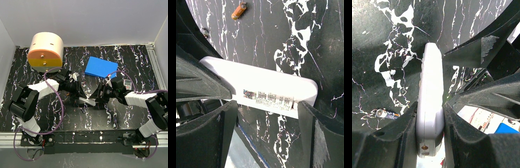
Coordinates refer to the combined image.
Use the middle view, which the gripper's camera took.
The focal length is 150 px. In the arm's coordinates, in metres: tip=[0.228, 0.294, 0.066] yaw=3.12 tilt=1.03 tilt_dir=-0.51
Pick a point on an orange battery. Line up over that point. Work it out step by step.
Orange battery: pixel (238, 10)
Going straight down, the gripper lands at: (273, 101)
Offset right in the picture ~ -0.138 m
Offset up in the picture ~ 0.082 m
Picture right, in the arm's axes = (cos(yaw), sin(yaw)) = (cos(3.12), sin(3.12)) = (-1.000, 0.022)
Picture up, in the arm's axes = (-sin(yaw), cos(yaw)) = (-0.022, -1.000)
Move = offset right * picture right + offset up * picture up = -0.138 * (-1.000, 0.022) + 0.082 * (-0.022, -1.000) = (0.136, -0.085) m
New position = tip + move = (0.228, 0.294) + (0.136, -0.085) = (0.364, 0.209) m
Distance to move = sqrt(0.136**2 + (-0.085)**2) = 0.160 m
Already lined up (within 0.02 m)? 0.160 >= 0.02, so no
